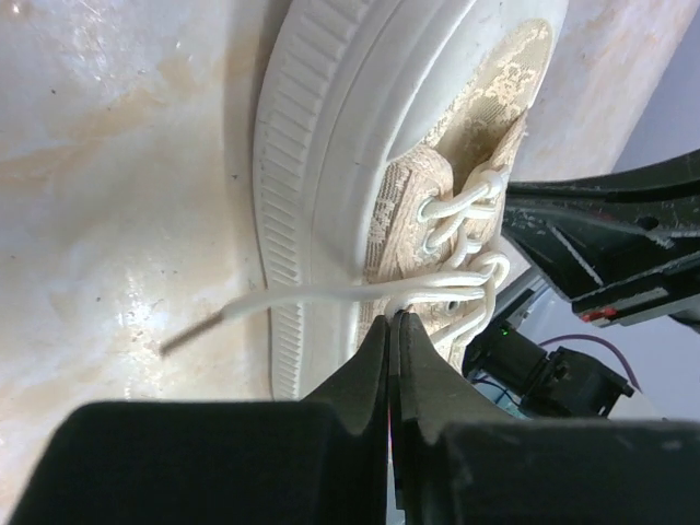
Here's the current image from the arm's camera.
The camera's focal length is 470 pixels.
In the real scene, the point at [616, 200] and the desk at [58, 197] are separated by 0.225m, point to point.
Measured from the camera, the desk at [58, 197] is 0.116m away.
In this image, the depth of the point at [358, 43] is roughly 0.114m.
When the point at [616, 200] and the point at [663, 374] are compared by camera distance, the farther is the point at [663, 374].
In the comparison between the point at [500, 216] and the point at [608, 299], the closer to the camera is the point at [500, 216].
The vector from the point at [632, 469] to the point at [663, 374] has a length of 0.845m.
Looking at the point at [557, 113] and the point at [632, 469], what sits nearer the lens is the point at [632, 469].
